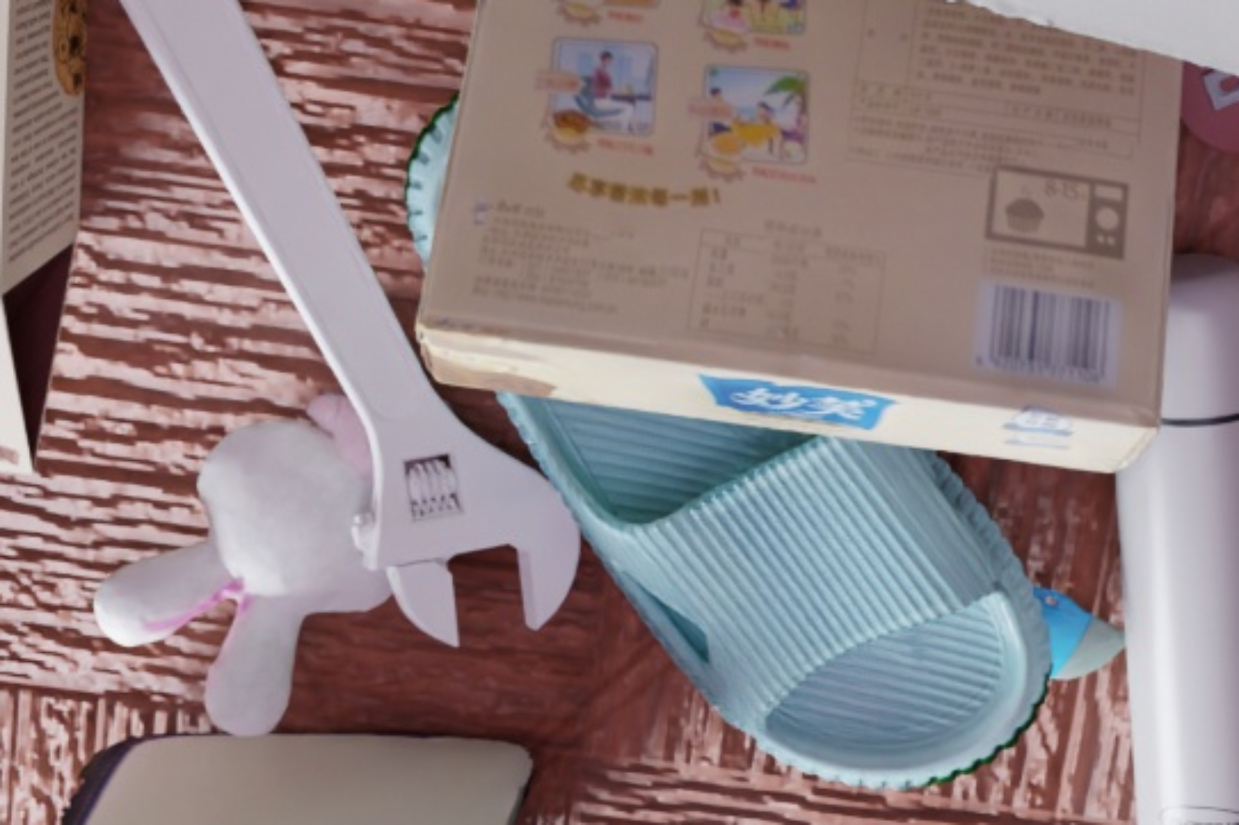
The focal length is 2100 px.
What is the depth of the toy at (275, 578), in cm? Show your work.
Edges: (102, 633), (352, 406)
Actual span ≈ 11.1 cm
Span in the image = √((352 − 102)² + (633 − 406)²) = 338 px
Distance = focal length × actual span / span in the image = 2100 × 11.1 / 338 = 69.0 cm
